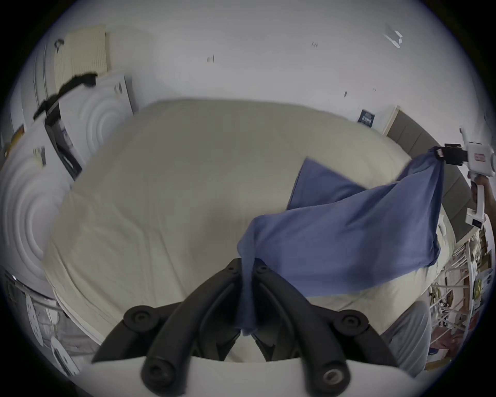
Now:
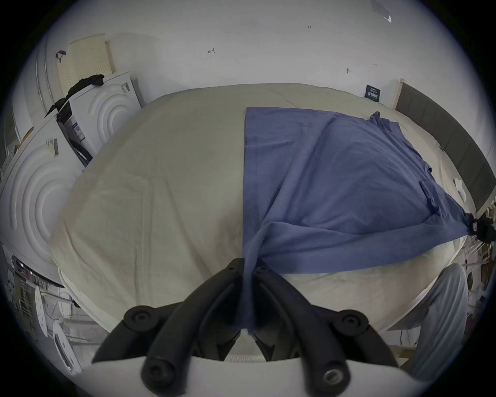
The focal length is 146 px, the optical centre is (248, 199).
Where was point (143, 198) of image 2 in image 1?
[140, 251]
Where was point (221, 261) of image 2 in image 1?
hidden
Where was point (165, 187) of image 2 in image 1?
[162, 244]
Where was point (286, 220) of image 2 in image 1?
hidden
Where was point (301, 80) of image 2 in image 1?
[299, 101]
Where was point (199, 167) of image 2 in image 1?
[194, 224]
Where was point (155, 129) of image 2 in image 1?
[145, 154]
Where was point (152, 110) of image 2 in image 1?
[145, 118]
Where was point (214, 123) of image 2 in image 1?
[208, 162]
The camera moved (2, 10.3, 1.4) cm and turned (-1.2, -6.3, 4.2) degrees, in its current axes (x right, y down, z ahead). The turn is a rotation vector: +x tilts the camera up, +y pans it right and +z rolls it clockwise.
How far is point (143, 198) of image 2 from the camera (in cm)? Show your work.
Same point in image 1: (140, 251)
Lens distortion: too large to triangulate
Depth ≈ 21.4 cm
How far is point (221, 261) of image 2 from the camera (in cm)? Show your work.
Same point in image 1: hidden, so can't triangulate
Depth ≈ 15.2 cm
